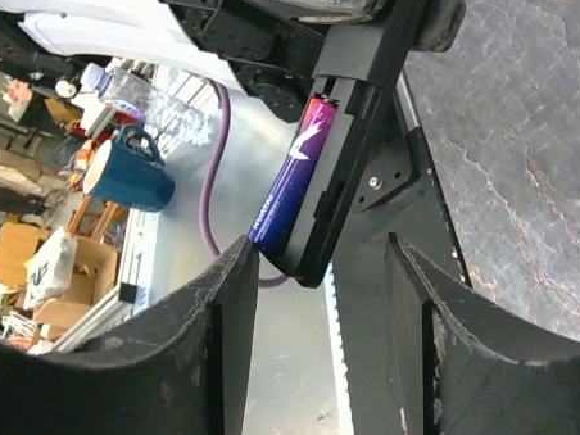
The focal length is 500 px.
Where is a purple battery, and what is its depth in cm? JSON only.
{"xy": [281, 207], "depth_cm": 13.5}
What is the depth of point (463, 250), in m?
0.343
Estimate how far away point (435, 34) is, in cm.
12.5
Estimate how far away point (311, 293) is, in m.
0.439
